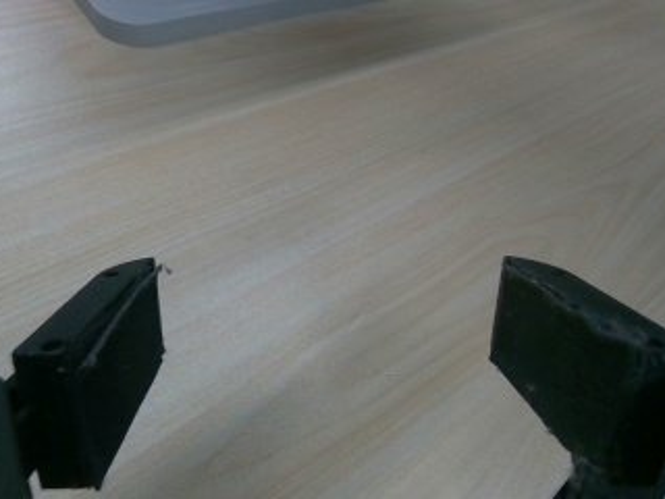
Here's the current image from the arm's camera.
What's the depth of pixel (13, 302) in this frame?
a) 0.06 m
b) 0.13 m
b
What's the depth of pixel (256, 215) in this frame?
a) 0.18 m
b) 0.09 m
a
What's the depth of pixel (516, 80) in this frame?
a) 0.14 m
b) 0.30 m
c) 0.07 m
b
